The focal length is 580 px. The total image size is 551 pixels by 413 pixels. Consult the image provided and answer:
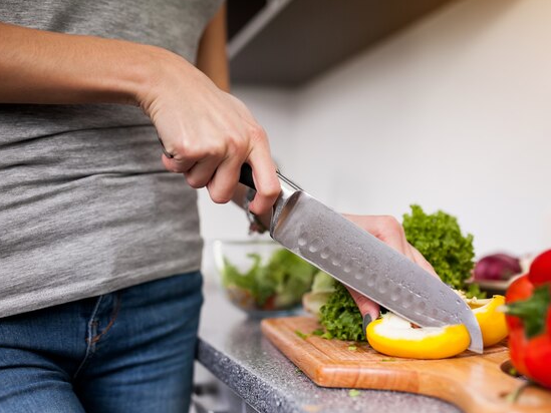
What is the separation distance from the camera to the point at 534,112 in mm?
1311

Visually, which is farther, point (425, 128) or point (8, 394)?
point (425, 128)

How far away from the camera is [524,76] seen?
4.37 feet

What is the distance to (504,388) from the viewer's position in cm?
54

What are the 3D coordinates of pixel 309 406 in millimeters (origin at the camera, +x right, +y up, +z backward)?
(34, -197, -575)

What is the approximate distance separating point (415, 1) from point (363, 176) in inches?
27.2

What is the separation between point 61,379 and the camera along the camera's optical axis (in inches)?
27.5

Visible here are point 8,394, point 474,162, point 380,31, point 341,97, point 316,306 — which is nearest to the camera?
point 8,394

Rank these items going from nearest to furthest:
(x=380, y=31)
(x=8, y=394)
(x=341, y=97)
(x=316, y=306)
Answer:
1. (x=8, y=394)
2. (x=316, y=306)
3. (x=380, y=31)
4. (x=341, y=97)

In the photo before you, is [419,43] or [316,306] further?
[419,43]

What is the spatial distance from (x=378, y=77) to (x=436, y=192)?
1.64 ft

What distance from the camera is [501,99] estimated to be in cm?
140

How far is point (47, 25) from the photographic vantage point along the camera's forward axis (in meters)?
0.72

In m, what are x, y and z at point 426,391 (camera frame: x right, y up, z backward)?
(0.15, -0.19, -0.60)

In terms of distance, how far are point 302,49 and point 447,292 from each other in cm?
151

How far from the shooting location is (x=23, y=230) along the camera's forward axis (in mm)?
680

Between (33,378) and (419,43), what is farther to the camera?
(419,43)

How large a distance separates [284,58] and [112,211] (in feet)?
4.98

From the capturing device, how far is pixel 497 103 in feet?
4.64

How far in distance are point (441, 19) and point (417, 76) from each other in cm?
18

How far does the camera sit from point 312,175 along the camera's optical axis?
2.51 m

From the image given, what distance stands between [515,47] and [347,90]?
87 cm

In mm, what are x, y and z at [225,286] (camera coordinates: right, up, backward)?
(-110, -175, -1284)
